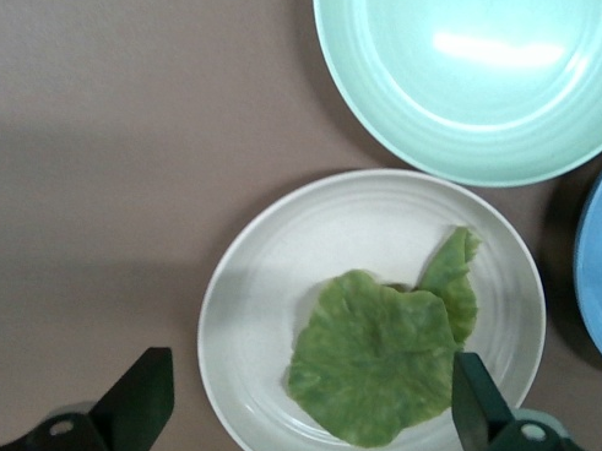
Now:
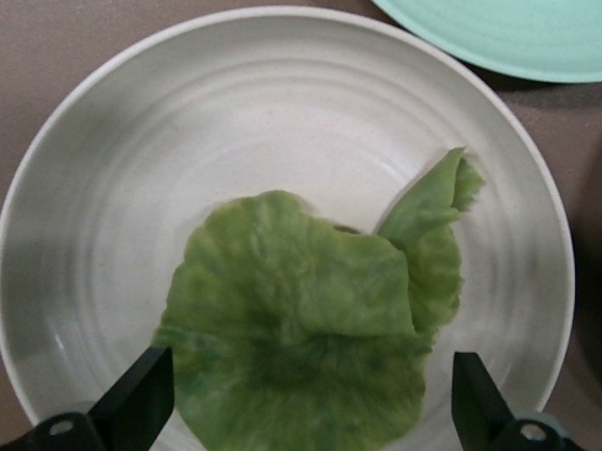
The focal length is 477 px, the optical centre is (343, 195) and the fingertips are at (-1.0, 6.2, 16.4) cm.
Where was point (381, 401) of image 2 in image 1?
[438, 384]
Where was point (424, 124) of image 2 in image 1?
[438, 213]
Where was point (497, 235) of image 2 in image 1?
[492, 271]
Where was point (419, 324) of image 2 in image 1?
[457, 338]
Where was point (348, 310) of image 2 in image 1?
[413, 337]
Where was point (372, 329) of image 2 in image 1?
[429, 346]
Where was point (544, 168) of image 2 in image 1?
[517, 235]
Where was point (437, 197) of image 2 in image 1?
[454, 259]
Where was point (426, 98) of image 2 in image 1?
[438, 200]
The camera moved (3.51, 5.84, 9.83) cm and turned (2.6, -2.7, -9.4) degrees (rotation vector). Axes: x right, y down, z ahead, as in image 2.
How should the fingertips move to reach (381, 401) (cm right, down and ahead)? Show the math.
Match in image 1: (438, 384)
Lens distortion: small
With the camera's turn undone = (438, 384) rotated by (-2.6, 2.7, 9.4) degrees = (429, 427)
Shift in x = 429 - 381 = 48 px
Pixels from centre = 429 - 343 = 86 px
Depth = (focal length * move right - pixels from centre * move ahead) / shift = (477 * 3.51 - 86 * 9.83) / 48 = (1674.27 - 845.38) / 48 = 828.89 / 48 = 17.3 cm
Right of the camera = (x - centre x) * depth / focal length = (381 - 343) * 17.3 / 477 = 1.4 cm
Down from the camera = (y - centre y) * depth / focal length = (401 - 195) * 17.3 / 477 = 7.5 cm
From the fingertips = (right, down, depth) - fingertips = (1.4, 7.5, 17.3) - (-1.0, 6.2, 16.4) = (2.4, 1.3, 0.9) cm
Would the fingertips close on that exact spot? maybe
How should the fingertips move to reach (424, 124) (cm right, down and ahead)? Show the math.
Match in image 1: (438, 213)
Lens distortion: small
With the camera's turn undone = (438, 213) rotated by (-2.6, 2.7, 9.4) degrees = (456, 252)
Shift in y = 252 - 124 = 128 px
Pixels from centre = 252 - 195 = 57 px
Depth = (focal length * move down - pixels from centre * move ahead) / shift = (477 * 5.84 - 57 * 9.83) / 128 = (2785.68 - 560.31) / 128 = 2225.37 / 128 = 17.4 cm
Right of the camera = (x - centre x) * depth / focal length = (424 - 343) * 17.4 / 477 = 3.0 cm
Down from the camera = (y - centre y) * depth / focal length = (124 - 195) * 17.4 / 477 = -2.6 cm
From the fingertips = (right, down, depth) - fingertips = (3.0, -2.6, 17.4) - (-1.0, 6.2, 16.4) = (4.0, -8.8, 1.0) cm
Would the fingertips close on that exact spot? no
